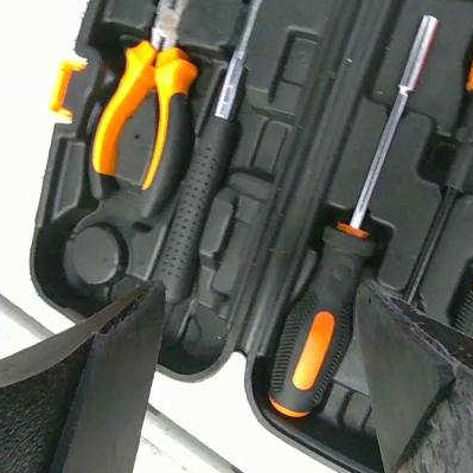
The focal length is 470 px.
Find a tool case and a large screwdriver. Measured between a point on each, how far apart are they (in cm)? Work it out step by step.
Tool case: at (332, 36), depth ≈ 21.5 cm
Large screwdriver: at (317, 334), depth ≈ 21.5 cm
Offset in the image plane ≈ 13.9 cm
Depth offset = 21.5 − 21.5 = 0.0 cm
Straight-line distance = √(offset in the image plane² + depth offset²) = √(13.9² + 0.0²) = 13.9 cm
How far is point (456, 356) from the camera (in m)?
0.09
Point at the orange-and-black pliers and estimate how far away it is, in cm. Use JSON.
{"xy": [158, 65], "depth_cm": 25.0}
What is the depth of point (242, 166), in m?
0.24
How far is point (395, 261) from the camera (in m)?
0.21
